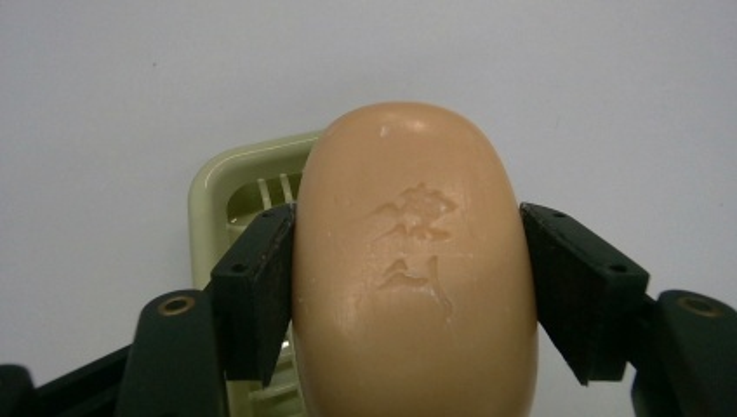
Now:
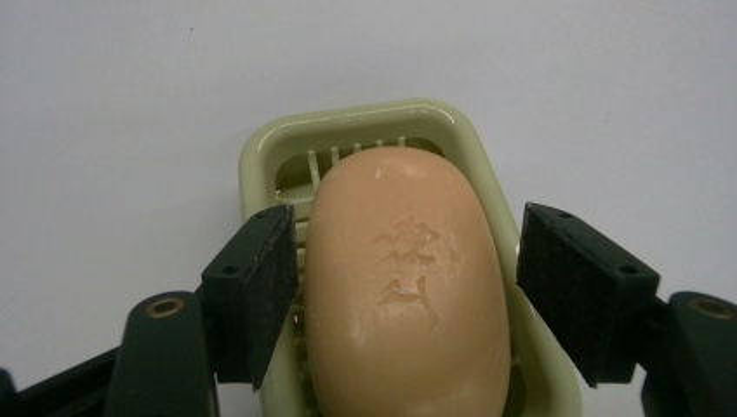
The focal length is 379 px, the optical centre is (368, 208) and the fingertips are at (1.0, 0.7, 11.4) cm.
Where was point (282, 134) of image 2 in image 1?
[228, 166]
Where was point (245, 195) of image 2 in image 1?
[194, 228]
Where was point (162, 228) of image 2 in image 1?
[126, 258]
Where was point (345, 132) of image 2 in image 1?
[290, 160]
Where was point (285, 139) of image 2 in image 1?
[233, 170]
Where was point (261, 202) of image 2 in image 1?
[211, 233]
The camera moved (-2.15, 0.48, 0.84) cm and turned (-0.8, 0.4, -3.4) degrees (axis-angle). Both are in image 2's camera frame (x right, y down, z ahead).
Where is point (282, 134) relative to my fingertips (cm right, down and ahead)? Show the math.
Match in image 1: (228, 166)
Lens distortion: small
With the camera's turn undone = (228, 166) rotated by (0.8, -0.4, 3.4) degrees = (228, 152)
Parallax in x = 228 - 282 = -54 px
Pixels from centre = 228 - 368 = -140 px
Depth = (focal length · move right - pixels from centre · move ahead) / parallax = (379 · (-2.15) - (-140) · 0.84) / (-54) = (-814.85 - (-117.6)) / (-54) = -697.25 / (-54) = 12.9 cm
Right of the camera = (x - centre x) · depth / focal length = (282 - 368) · 12.9 / 379 = -2.9 cm
Down from the camera = (y - centre y) · depth / focal length = (134 - 208) · 12.9 / 379 = -2.5 cm
Offset = (right, down, depth) - fingertips = (-2.9, -2.5, 12.9) - (1.0, 0.7, 11.4) = (-3.9, -3.2, 1.5) cm
If I closed now, would that point be between the fingertips? no
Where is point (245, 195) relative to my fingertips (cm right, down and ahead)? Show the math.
Match in image 1: (194, 228)
Lens distortion: small
With the camera's turn undone = (194, 228) rotated by (0.8, -0.4, 3.4) degrees = (190, 212)
Parallax in x = 190 - 245 = -55 px
Pixels from centre = 190 - 368 = -178 px
Depth = (focal length · move right - pixels from centre · move ahead) / parallax = (379 · (-2.15) - (-178) · 0.84) / (-55) = (-814.85 - (-149.52)) / (-55) = -665.33 / (-55) = 12.1 cm
Right of the camera = (x - centre x) · depth / focal length = (245 - 368) · 12.1 / 379 = -3.9 cm
Down from the camera = (y - centre y) · depth / focal length = (195 - 208) · 12.1 / 379 = -0.4 cm
Offset = (right, down, depth) - fingertips = (-3.9, -0.4, 12.1) - (1.0, 0.7, 11.4) = (-4.9, -1.1, 0.7) cm
If I closed now, would that point be between the fingertips? maybe
